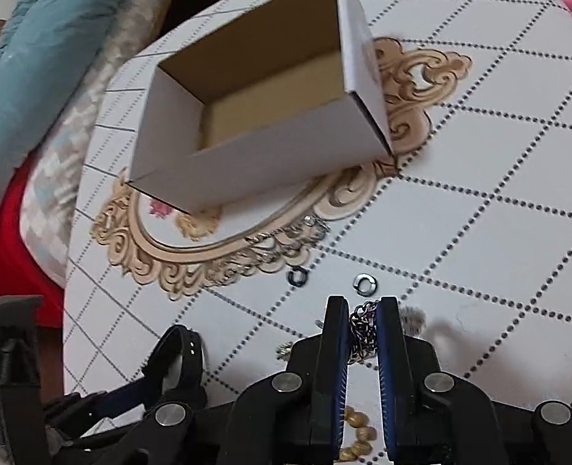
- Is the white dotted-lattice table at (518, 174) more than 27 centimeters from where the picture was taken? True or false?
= false
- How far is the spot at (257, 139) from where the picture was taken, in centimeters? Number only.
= 21
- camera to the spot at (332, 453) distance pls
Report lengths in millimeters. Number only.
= 69
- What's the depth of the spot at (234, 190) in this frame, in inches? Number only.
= 11
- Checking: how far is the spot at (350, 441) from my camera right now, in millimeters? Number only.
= 195
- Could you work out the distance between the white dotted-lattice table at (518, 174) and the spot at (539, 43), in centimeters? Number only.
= 11
